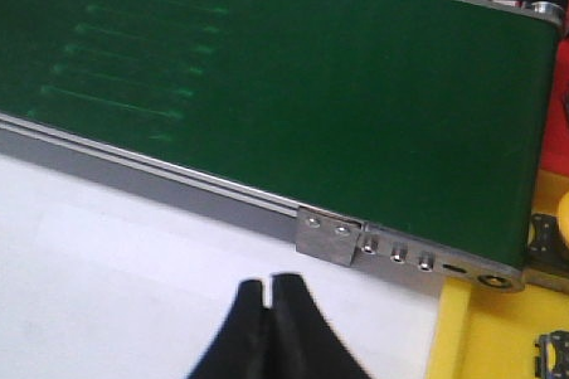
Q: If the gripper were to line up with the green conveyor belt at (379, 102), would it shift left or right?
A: The answer is right.
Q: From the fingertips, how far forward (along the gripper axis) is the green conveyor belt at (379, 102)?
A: Roughly 0.227 meters.
